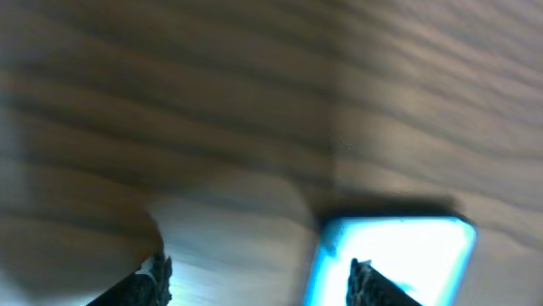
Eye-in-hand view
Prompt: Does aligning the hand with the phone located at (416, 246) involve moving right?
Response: Yes.

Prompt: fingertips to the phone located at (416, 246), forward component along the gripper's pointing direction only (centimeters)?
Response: Still 2.9 cm.

